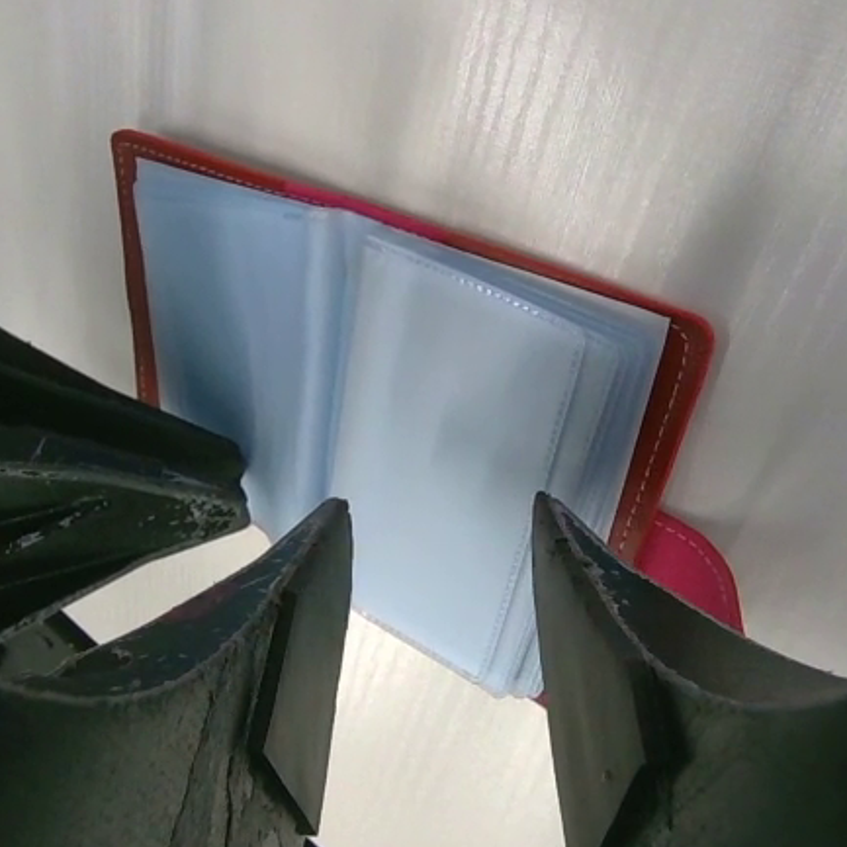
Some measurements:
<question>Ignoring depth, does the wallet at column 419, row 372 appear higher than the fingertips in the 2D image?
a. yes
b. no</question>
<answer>a</answer>
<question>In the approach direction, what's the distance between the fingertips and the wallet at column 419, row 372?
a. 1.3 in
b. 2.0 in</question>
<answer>a</answer>
